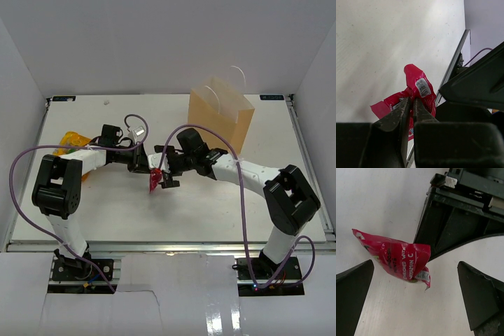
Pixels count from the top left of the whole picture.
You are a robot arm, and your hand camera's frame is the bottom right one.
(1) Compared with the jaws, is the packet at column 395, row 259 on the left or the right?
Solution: Left, that's it.
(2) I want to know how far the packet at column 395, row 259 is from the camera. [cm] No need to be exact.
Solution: 14 centimeters.
